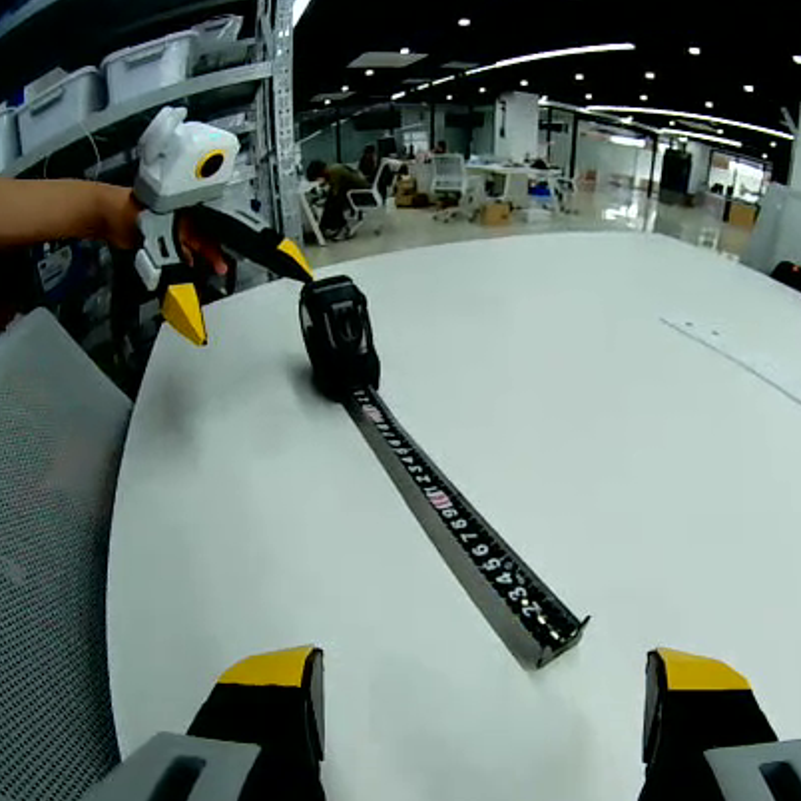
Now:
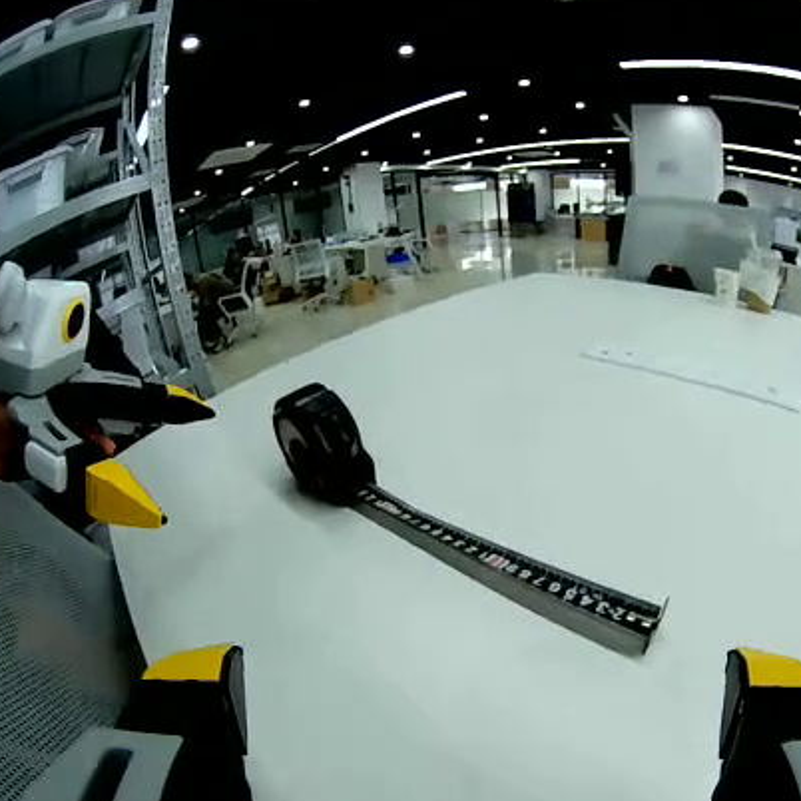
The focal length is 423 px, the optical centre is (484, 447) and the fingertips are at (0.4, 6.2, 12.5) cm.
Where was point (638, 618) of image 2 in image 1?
[549, 624]
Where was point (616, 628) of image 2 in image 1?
[519, 625]
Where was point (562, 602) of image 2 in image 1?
[479, 571]
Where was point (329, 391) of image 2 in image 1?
[353, 285]
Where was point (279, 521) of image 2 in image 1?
[277, 398]
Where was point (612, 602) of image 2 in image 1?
[531, 593]
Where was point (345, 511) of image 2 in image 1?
[337, 406]
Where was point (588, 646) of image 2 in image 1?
[490, 634]
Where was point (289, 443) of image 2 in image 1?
[305, 328]
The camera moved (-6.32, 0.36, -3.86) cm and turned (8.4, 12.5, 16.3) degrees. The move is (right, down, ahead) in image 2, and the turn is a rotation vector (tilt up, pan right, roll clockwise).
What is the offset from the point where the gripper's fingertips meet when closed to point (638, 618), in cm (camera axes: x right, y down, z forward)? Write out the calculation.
Same point in image 1: (549, 624)
Lens distortion: too large to triangulate
Estimated depth ≈ 19.4 cm
Right of the camera ≈ 7.9 cm
Down from the camera ≈ 8.7 cm
Offset = (right, down, depth) − fingertips = (7.9, 8.7, 19.4) − (0.4, 6.2, 12.5) = (7.5, 2.5, 6.9) cm
Between the fingers? no
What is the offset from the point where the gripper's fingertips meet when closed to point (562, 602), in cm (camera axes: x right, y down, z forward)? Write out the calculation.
Same point in image 1: (479, 571)
Lens distortion: small
Corrected for the turn = (479, 571) rotated by (-8.4, -12.5, -16.3) degrees = (431, 654)
Disparity in x = 431 − 562 = -131 px
Pixels from centre = 431 − 484 = -53 px
Depth = (focal length × move right − pixels from centre × move ahead) ÷ disparity = (423 × (-6.32) − (-53) × (-3.86)) ÷ (-131) = (-2673.36 − 204.58) ÷ (-131) = -2877.94 ÷ (-131) = 22.0 cm
Right of the camera ≈ 4.3 cm
Down from the camera ≈ 8.6 cm
Offset = (right, down, depth) − fingertips = (4.3, 8.6, 22.0) − (0.4, 6.2, 12.5) = (3.9, 2.4, 9.5) cm
Between the fingers? no
